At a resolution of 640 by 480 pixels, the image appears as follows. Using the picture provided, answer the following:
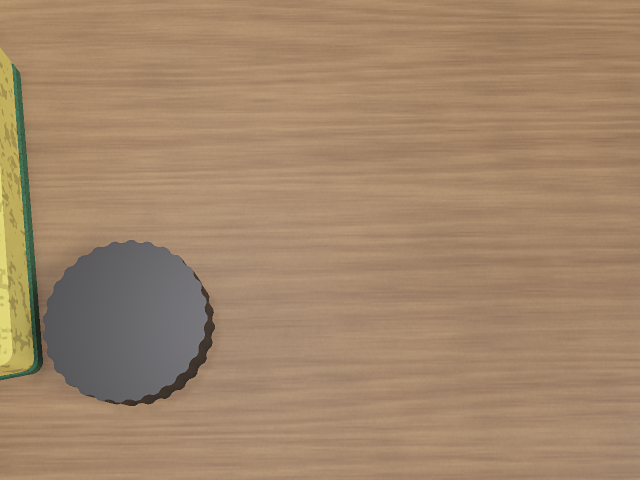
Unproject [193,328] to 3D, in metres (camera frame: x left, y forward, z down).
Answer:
(0.036, 0.198, 0.025)

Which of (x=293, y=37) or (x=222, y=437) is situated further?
(x=293, y=37)

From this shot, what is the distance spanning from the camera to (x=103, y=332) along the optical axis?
198 millimetres

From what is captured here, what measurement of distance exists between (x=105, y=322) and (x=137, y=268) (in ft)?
0.058

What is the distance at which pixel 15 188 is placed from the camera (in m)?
0.213

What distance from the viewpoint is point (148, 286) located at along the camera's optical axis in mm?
202

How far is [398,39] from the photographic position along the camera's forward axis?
0.243 m

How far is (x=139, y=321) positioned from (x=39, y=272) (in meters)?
0.043

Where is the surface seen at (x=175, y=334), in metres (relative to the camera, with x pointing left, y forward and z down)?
(0.041, 0.198, 0.027)

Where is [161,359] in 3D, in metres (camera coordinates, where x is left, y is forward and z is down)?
(0.044, 0.196, 0.034)

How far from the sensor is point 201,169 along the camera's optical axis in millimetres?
229

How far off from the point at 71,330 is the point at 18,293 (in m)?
0.019

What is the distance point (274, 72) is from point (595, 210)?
0.116 m

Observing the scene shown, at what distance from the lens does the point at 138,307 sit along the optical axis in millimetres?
200

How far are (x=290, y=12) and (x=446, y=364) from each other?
132mm

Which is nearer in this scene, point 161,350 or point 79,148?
point 161,350

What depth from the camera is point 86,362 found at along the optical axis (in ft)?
0.641

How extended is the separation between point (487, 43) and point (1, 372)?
0.616 feet

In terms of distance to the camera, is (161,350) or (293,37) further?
(293,37)

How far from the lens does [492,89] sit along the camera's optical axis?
23.8 centimetres

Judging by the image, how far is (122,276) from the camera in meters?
0.203
